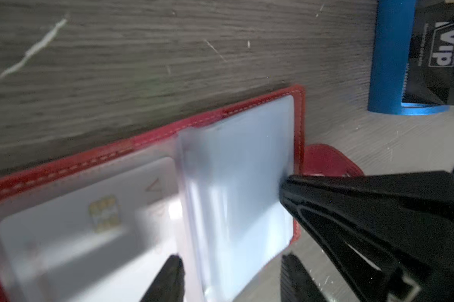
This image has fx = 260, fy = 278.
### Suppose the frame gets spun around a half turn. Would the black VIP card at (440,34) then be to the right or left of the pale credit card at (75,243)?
left

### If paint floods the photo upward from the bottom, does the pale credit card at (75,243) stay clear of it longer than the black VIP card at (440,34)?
no

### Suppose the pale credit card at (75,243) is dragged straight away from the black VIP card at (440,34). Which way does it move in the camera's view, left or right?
left

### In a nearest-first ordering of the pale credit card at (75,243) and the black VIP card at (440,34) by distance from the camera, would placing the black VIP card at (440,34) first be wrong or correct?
wrong

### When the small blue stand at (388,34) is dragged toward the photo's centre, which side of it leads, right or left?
left

